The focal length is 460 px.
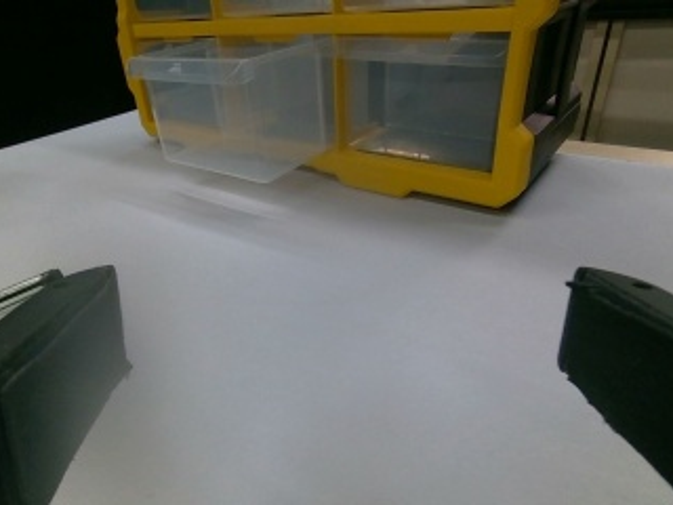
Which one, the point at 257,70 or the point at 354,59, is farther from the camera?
the point at 354,59

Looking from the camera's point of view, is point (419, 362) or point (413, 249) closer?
point (419, 362)

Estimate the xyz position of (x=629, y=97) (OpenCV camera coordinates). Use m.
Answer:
(0.738, -0.391, 1.215)

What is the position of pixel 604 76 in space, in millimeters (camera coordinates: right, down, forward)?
(683, -450, 1225)

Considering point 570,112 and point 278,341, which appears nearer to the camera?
point 278,341

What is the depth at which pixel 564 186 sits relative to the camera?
1.096ft

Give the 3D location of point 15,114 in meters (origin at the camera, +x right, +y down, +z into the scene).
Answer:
(-0.534, -0.230, 0.714)

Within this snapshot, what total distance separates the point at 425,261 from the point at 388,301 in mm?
42

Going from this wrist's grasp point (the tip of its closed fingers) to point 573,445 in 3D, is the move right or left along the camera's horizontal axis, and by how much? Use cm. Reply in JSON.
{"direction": "right", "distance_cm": 7.9}

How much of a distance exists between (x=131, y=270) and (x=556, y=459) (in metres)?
0.228

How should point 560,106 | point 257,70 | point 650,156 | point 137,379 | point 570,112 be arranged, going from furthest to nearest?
point 650,156 > point 570,112 > point 560,106 > point 257,70 > point 137,379

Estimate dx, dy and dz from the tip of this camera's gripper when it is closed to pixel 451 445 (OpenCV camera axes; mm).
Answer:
(39, 59, 46)

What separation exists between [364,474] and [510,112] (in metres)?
0.208

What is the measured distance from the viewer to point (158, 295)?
0.238 meters

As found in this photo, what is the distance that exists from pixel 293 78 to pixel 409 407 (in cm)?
21.9

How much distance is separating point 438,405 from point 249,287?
11.6 cm

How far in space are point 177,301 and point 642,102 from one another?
1348 millimetres

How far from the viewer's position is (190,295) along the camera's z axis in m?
0.238

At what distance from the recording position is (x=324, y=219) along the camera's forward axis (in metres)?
0.305

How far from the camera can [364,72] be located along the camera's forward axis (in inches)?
12.85

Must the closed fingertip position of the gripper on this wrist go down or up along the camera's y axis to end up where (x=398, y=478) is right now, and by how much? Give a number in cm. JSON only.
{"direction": "down", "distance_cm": 6.6}

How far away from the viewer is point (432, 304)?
0.225 meters

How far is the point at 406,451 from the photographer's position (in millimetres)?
156

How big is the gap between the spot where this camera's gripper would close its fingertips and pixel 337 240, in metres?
0.168

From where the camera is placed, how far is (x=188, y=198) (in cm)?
34.8

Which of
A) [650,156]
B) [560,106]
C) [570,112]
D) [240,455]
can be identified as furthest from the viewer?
[650,156]

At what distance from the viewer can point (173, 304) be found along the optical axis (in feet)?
0.761
